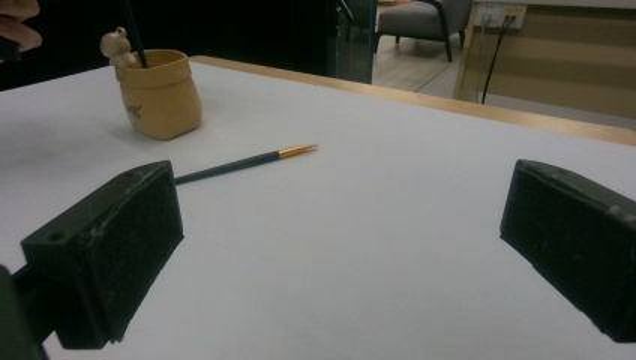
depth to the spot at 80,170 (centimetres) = 30.5
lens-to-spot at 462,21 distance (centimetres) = 333.5
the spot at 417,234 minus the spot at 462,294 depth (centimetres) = 4.1
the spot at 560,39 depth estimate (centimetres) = 120.4
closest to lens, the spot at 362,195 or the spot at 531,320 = spot at 531,320
